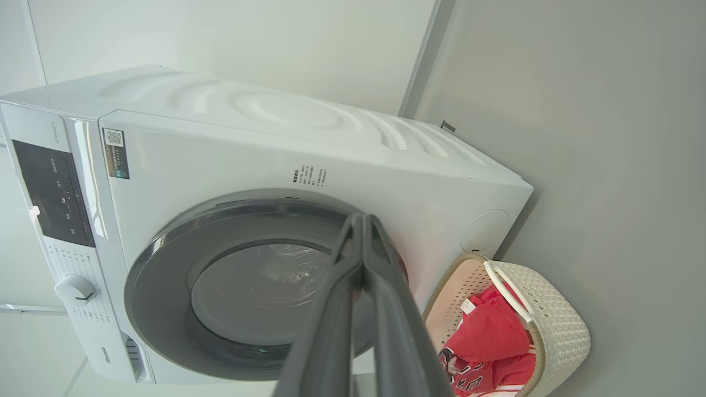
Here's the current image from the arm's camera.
* **the spot at (290, 15) distance to camera (millimetres):** 706
* **the spot at (345, 24) camera distance (millimetres):** 718
* **the spot at (359, 36) camera range (millimetres):** 742
* **the spot at (53, 197) range from camera (millimetres):** 277
* **line length the spot at (357, 26) to the spot at (326, 23) (millimetres):** 82
* **viewer distance to the spot at (376, 64) (millimetres):** 788
